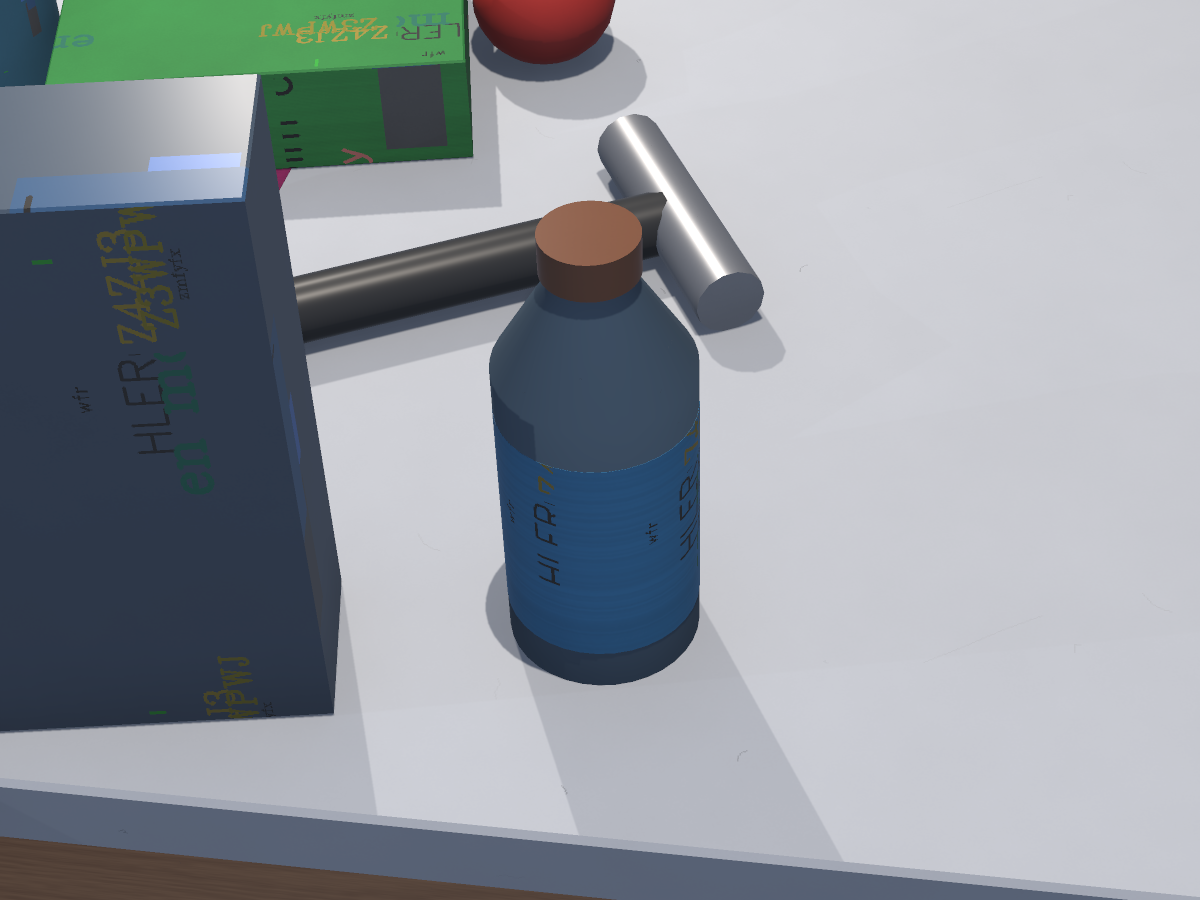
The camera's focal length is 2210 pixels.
Estimate depth: the bottle at 598,457. A rough figure will do. Say it as you would aloud.
sixty-three centimetres

What's the spatial distance between the surface at 56,449 and the surface at 88,689? A rough figure will do. Say it as you would aloud.
ten centimetres

Find the distance between the surface at 88,689 and the camera. A rough figure will do. Say it as you would aloud.
sixty-eight centimetres

What's the camera depth reading for the surface at 282,842? A rough figure will do. Say it as you would aloud.
sixty-eight centimetres

Now find how far the bottle at 598,457 is from the surface at 663,658. A rough figure will do. Say it as you would aloud.
ten centimetres

What's the distance from my viewpoint to the surface at 578,602? A rough figure will do. Say it as you would aloud.
sixty-seven centimetres

